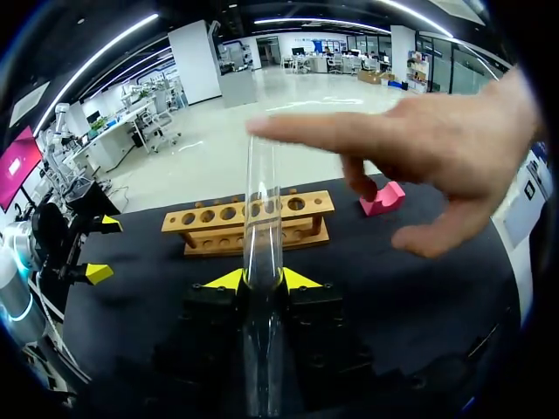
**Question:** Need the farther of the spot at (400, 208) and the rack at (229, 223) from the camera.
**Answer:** spot at (400, 208)

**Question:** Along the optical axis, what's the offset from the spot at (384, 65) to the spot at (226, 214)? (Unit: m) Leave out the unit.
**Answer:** -3.519

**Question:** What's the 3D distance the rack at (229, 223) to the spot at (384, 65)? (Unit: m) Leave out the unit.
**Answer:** 6.864

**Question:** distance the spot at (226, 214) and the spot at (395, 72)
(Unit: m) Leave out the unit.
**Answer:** 6.646

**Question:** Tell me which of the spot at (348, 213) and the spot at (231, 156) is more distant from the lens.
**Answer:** spot at (231, 156)

